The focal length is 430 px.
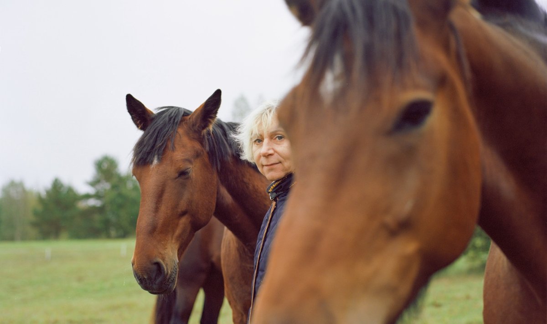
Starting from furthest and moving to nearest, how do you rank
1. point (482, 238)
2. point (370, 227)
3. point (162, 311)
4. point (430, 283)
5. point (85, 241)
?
1. point (85, 241)
2. point (482, 238)
3. point (162, 311)
4. point (430, 283)
5. point (370, 227)

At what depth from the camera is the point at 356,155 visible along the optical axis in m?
1.14

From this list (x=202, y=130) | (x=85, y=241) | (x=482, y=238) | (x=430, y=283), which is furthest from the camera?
(x=85, y=241)

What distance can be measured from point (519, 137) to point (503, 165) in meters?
0.12

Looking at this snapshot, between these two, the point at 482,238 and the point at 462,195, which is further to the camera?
the point at 482,238

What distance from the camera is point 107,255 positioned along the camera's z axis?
23.7 m

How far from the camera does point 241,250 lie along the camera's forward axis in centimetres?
419

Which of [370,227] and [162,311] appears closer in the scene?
[370,227]

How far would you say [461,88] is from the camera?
1.32 metres

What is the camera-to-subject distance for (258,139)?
10.9ft

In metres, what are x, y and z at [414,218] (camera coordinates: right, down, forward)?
(0.38, 0.15, 1.15)

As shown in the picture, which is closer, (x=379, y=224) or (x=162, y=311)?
(x=379, y=224)

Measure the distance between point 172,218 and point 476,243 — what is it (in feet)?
30.6

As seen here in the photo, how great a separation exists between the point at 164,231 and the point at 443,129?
9.14ft

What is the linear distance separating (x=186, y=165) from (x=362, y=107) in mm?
2814

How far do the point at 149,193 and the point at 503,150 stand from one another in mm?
2760

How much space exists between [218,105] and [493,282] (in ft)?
9.32

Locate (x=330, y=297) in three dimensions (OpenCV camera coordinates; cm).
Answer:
(14, 32, 103)

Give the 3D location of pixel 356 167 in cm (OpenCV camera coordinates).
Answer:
(22, 1, 113)

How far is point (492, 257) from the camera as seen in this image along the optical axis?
2305 millimetres

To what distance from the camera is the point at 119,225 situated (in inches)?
1724

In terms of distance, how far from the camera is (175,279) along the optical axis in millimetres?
3594

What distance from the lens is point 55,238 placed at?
50.1m
